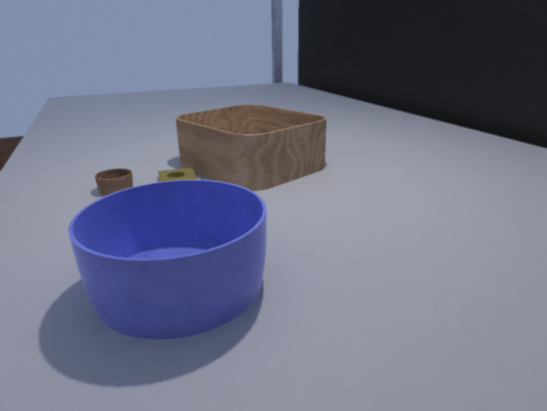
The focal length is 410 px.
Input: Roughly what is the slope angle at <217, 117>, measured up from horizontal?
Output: ~90 deg
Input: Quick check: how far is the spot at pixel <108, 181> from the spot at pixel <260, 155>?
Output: ~183 millimetres
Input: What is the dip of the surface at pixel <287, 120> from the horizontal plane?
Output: ~90 deg
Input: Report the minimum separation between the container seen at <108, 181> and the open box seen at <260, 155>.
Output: ~86 millimetres
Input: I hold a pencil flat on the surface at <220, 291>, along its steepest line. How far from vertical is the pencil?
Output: ~4 deg
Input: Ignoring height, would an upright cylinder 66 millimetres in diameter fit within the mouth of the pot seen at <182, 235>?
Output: Yep
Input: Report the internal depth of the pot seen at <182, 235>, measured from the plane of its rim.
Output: ~58 millimetres
